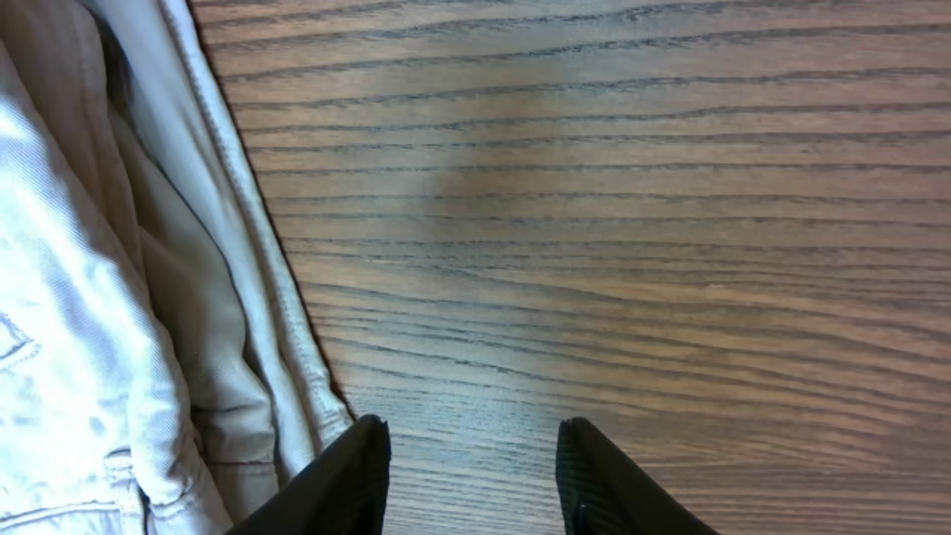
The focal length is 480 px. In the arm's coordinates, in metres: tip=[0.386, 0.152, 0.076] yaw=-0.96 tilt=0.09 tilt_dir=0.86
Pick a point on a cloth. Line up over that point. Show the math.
Cloth: pixel (170, 406)
Where the gripper would land: (477, 287)
Error right in the picture ~ -0.105 m
Error up in the picture ~ -0.037 m
Picture right, in the arm's axes = (cos(yaw), sin(yaw)) = (cos(-0.96), sin(-0.96)) = (0.574, -0.819)
Picture up, in the arm's axes = (-sin(yaw), cos(yaw)) = (0.819, 0.574)
Move = error right * picture right + error up * picture up = -0.105 * (0.574, -0.819) + (-0.037) * (0.819, 0.574) = (-0.091, 0.065) m
New position = tip + move = (0.386, 0.152) + (-0.091, 0.065) = (0.295, 0.217) m
Distance to move = sqrt((-0.091)**2 + 0.065**2) = 0.112 m
Lined up before moving (within 0.02 m)? 0.112 >= 0.02, so no
